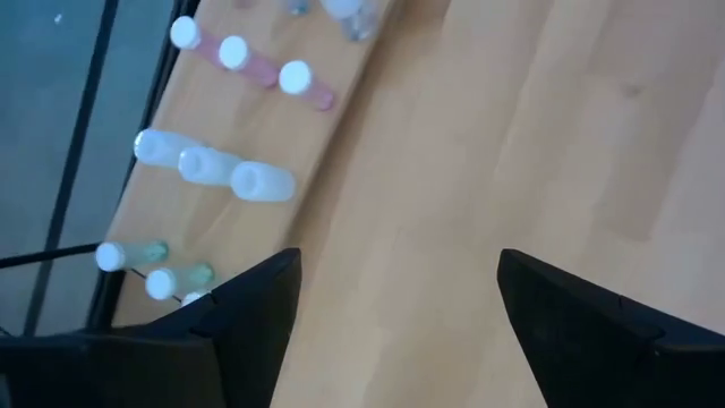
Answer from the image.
nearest pick (the surface at (x=631, y=16), the surface at (x=60, y=19)) = surface at (x=631, y=16)
camera range to the surface at (x=528, y=26) (inches) = 13.6
Distance (the surface at (x=484, y=93), the surface at (x=207, y=253)) (inches) = 12.6
depth separation the surface at (x=207, y=253) to the surface at (x=112, y=104) (inches) = 45.4
the surface at (x=484, y=93) distance to camera (inches) = 14.0
line length the surface at (x=525, y=94) to the surface at (x=60, y=19) (inches) = 85.1
